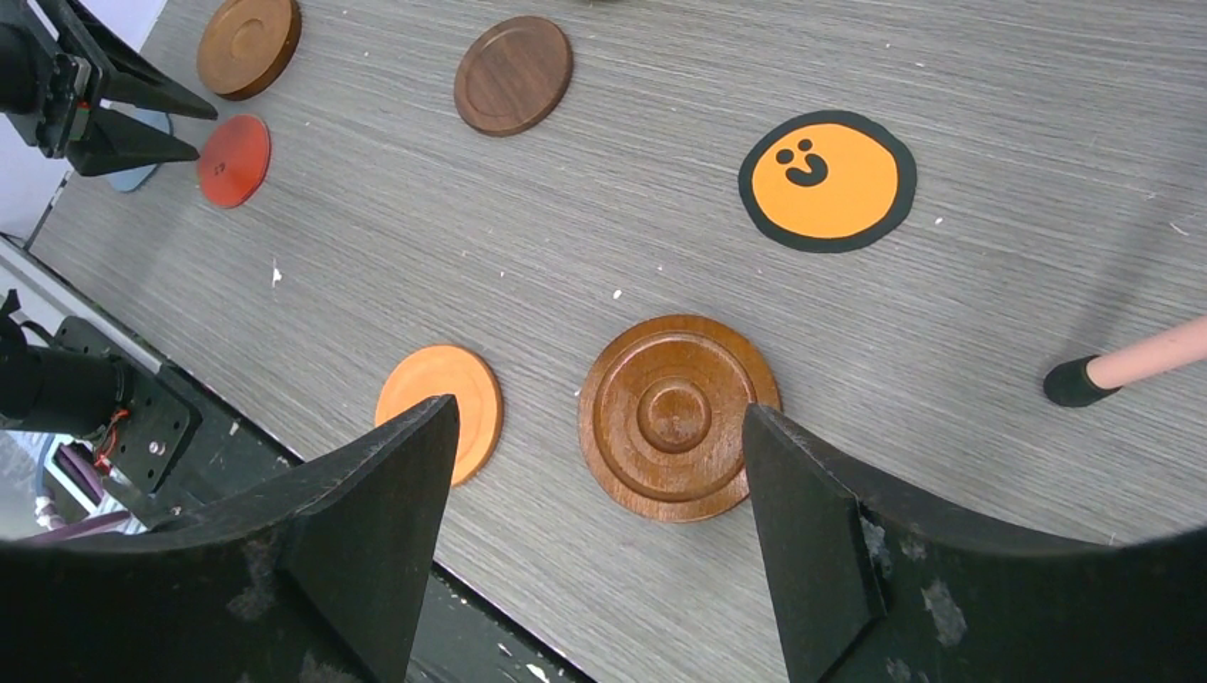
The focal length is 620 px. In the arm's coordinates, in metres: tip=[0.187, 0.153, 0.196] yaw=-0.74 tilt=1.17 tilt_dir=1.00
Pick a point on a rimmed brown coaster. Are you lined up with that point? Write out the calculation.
Rimmed brown coaster: pixel (517, 63)
Spot straight below the gripper: (727, 463)
Gap right in the image: about -0.129 m
Gap up in the image: about 0.271 m
Image right, in the arm's axes = (cos(yaw), sin(yaw)) = (cos(-0.74), sin(-0.74)) = (0.738, -0.674)
Image up, in the arm's axes = (-sin(yaw), cos(yaw)) = (0.674, 0.738)
Move = gap right * image right + gap up * image up = -0.129 * (0.738, -0.674) + 0.271 * (0.674, 0.738) = (0.087, 0.287) m
Goal = tip + move = (0.187, 0.153) + (0.087, 0.287) = (0.274, 0.440) m
Length of the move = sqrt(0.087^2 + 0.287^2) = 0.300 m
Lined up (within 0.02 m)? 0.300 >= 0.02, so no
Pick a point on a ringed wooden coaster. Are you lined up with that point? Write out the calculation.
Ringed wooden coaster: pixel (681, 373)
Spot straight below the gripper: (727, 463)
Gap right in the image: about -0.022 m
Gap up in the image: about 0.048 m
Image right, in the arm's axes = (cos(yaw), sin(yaw)) = (cos(-0.74), sin(-0.74)) = (0.738, -0.674)
Image up, in the arm's axes = (-sin(yaw), cos(yaw)) = (0.674, 0.738)
Move = gap right * image right + gap up * image up = -0.022 * (0.738, -0.674) + 0.048 * (0.674, 0.738) = (0.016, 0.050) m
Goal = tip + move = (0.187, 0.153) + (0.016, 0.050) = (0.203, 0.203) m
Length of the move = sqrt(0.016^2 + 0.050^2) = 0.052 m
Lined up (within 0.02 m)? 0.052 >= 0.02, so no
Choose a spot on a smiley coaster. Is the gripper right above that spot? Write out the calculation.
Smiley coaster: pixel (827, 177)
Spot straight below the gripper: (727, 463)
Gap right in the image: about 0.061 m
Gap up in the image: about 0.152 m
Image right, in the arm's axes = (cos(yaw), sin(yaw)) = (cos(-0.74), sin(-0.74)) = (0.738, -0.674)
Image up, in the arm's axes = (-sin(yaw), cos(yaw)) = (0.674, 0.738)
Move = gap right * image right + gap up * image up = 0.061 * (0.738, -0.674) + 0.152 * (0.674, 0.738) = (0.147, 0.071) m
Goal = tip + move = (0.187, 0.153) + (0.147, 0.071) = (0.334, 0.224) m
Length of the move = sqrt(0.147^2 + 0.071^2) = 0.163 m
Lined up (within 0.02 m)? 0.163 >= 0.02, so no
